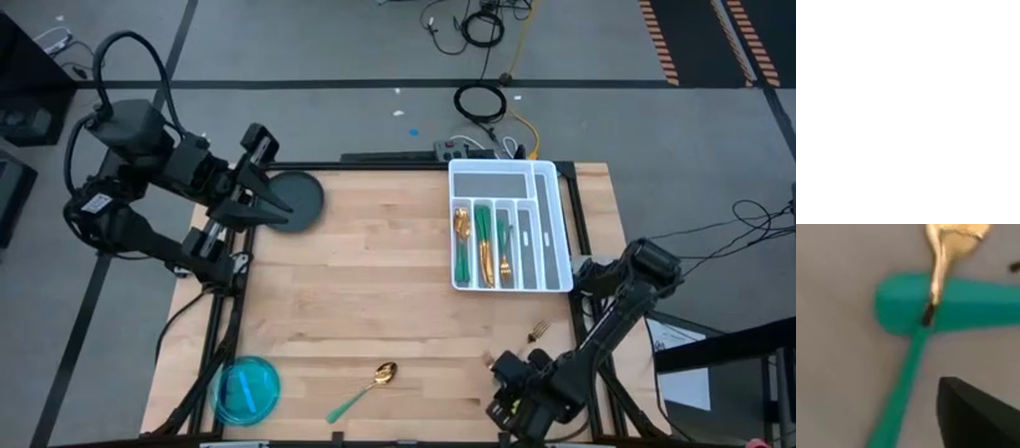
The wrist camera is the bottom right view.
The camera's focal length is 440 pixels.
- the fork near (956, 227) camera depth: 151 millimeters
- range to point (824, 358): 157 millimeters
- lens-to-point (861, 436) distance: 163 millimeters
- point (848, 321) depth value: 155 millimeters
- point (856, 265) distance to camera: 152 millimeters
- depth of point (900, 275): 153 millimeters
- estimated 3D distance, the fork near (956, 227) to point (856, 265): 35 millimeters
